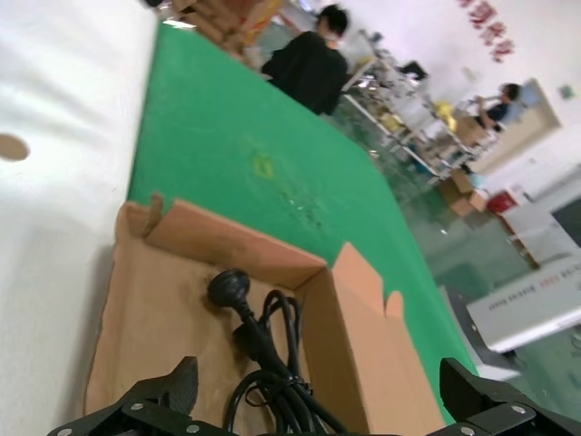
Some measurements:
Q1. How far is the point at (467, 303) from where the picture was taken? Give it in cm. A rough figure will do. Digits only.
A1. 233

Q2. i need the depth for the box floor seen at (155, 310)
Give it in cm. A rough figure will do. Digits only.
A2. 26

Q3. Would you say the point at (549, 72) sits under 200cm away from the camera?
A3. No

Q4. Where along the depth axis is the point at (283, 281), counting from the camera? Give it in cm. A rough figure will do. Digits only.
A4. 37

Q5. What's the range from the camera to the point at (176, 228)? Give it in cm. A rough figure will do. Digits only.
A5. 28

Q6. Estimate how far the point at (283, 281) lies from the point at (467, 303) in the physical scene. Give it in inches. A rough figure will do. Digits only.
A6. 91

